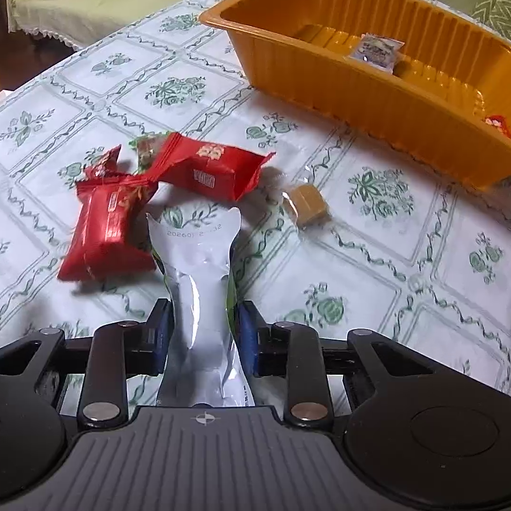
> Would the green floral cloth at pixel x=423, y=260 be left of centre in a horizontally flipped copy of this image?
yes
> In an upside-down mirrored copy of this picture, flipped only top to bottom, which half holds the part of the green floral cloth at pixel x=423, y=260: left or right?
right
